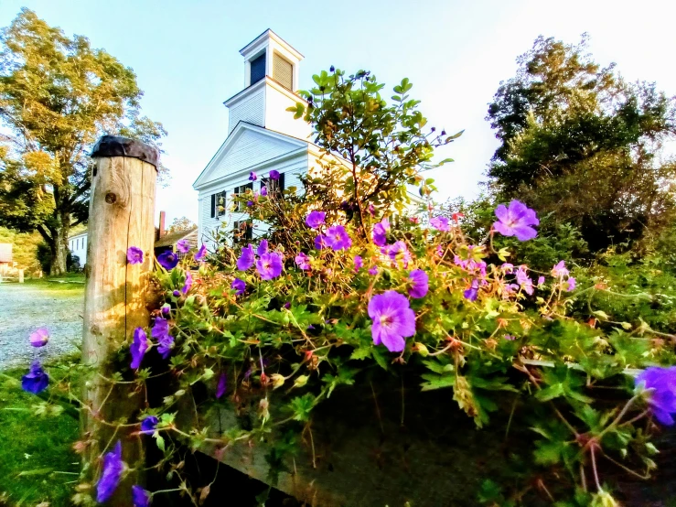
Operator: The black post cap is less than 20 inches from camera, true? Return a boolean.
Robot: False
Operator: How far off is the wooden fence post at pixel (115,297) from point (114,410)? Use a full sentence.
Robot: From point (114,410) to the wooden fence post at pixel (115,297) it is 9.8 inches.
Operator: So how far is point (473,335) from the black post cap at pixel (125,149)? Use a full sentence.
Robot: Going straight from point (473,335) to the black post cap at pixel (125,149) covers 32.8 inches.
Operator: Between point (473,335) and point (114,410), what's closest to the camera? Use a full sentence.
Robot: Of point (473,335) and point (114,410), nearest the camera position is point (473,335).
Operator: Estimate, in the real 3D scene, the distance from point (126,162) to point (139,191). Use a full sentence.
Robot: The actual distance between point (126,162) and point (139,191) is close to 2.7 inches.
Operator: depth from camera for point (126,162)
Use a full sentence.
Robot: The z-distance from the camera to point (126,162) is 36.6 inches.
